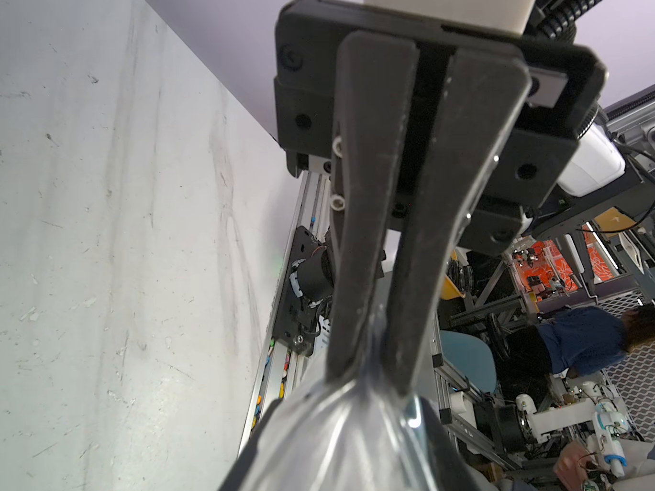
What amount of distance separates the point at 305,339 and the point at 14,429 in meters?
0.283

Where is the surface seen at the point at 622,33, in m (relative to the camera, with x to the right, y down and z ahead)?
(0.494, -0.332, 0.489)

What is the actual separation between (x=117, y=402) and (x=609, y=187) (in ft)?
1.647

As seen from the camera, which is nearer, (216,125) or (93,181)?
(93,181)

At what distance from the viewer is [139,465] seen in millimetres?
275

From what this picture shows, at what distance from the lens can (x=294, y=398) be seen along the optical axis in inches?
2.56

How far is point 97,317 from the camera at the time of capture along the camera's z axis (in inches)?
11.51

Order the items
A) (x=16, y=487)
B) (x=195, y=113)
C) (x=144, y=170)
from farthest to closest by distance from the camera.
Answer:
(x=195, y=113)
(x=144, y=170)
(x=16, y=487)

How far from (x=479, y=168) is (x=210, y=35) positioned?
63.2 cm

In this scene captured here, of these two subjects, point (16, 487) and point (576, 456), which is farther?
point (576, 456)

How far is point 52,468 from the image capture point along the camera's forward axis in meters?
0.239

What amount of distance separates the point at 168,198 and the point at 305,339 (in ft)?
0.786

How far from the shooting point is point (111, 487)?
0.258 m

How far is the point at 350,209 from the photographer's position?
0.070m

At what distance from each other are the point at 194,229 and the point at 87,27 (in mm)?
251

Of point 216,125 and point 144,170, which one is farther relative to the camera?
point 216,125

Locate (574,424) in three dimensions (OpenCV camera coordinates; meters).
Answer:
(0.641, 0.433, 0.802)

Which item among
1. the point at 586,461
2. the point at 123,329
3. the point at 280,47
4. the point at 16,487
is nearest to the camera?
the point at 280,47

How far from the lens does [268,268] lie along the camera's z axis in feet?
1.554

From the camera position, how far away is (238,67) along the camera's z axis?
59.0 cm

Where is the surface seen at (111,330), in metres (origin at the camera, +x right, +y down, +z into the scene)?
(-0.183, 0.067, 0.296)

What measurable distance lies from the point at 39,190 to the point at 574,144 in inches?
14.85

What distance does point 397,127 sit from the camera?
0.225ft
